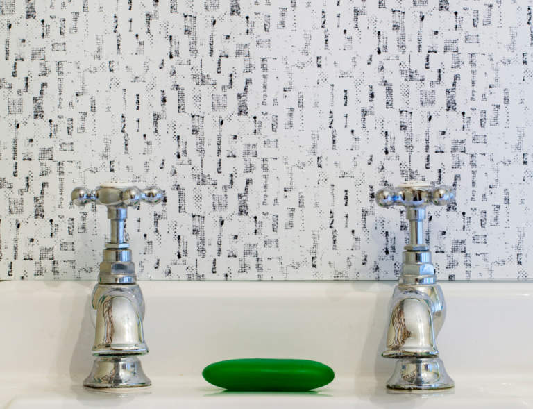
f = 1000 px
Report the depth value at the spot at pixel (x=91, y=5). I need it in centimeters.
75.5

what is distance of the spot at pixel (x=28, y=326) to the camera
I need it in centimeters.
71.8

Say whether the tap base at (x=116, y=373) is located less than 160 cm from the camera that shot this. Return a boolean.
True

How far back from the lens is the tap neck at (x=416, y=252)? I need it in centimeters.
67.2

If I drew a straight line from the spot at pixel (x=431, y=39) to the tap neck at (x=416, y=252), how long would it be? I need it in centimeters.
17.5

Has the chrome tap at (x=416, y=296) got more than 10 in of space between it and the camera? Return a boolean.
True

